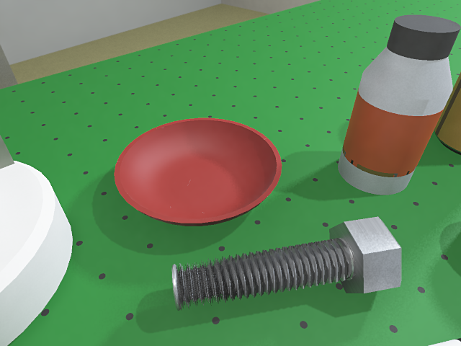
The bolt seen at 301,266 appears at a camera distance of 14.1 centimeters.
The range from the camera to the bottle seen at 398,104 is 16.9 centimeters.
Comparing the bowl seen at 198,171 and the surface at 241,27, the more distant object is the surface at 241,27.
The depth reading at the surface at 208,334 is 14.2 centimeters.
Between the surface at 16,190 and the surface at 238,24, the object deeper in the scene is the surface at 238,24.
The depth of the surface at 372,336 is 14.1 centimeters.
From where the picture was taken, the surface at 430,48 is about 15.6 centimeters away.
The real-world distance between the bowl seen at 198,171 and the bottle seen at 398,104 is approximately 12.4 centimeters.
